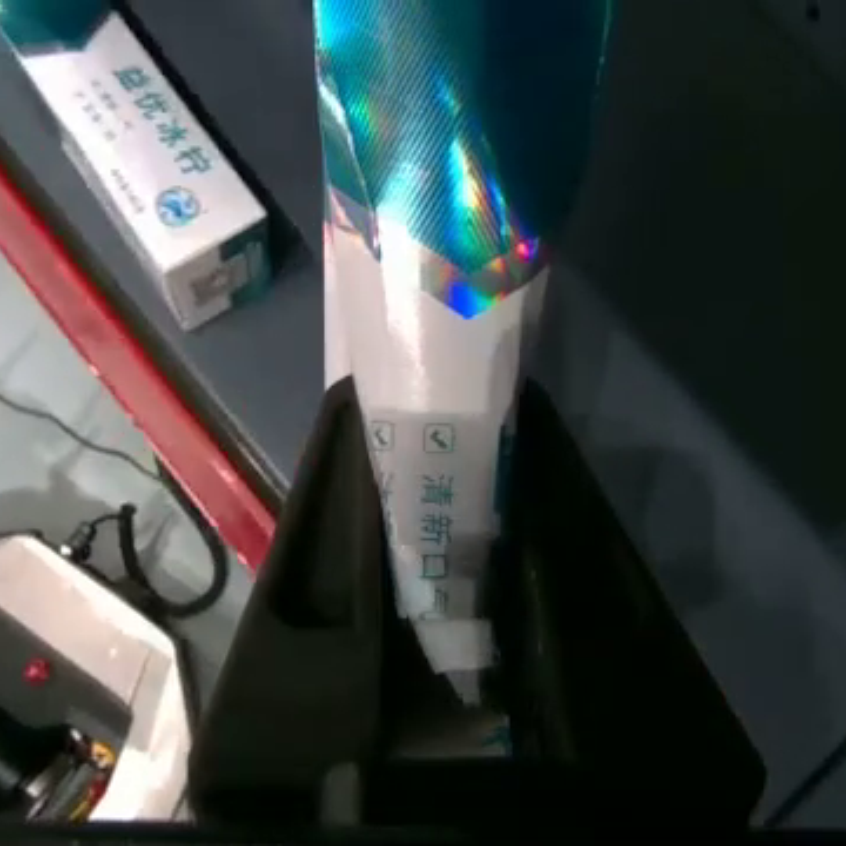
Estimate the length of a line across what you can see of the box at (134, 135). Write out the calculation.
True size: about 4.0 cm
Edge pixels: (82, 170), (185, 103)
Size in the image = sqrt((185 - 82)^2 + (170 - 103)^2) = 123 px
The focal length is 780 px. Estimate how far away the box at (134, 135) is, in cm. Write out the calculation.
Depth = focal length * true size / size in the image = 780 * 4.0 / 123 = 25.4 cm
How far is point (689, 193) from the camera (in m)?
0.308
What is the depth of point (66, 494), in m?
1.220
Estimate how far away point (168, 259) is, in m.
0.237
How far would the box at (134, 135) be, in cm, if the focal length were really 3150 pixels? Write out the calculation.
Depth = focal length * true size / size in the image = 3150 * 4.0 / 123 = 102.4 cm
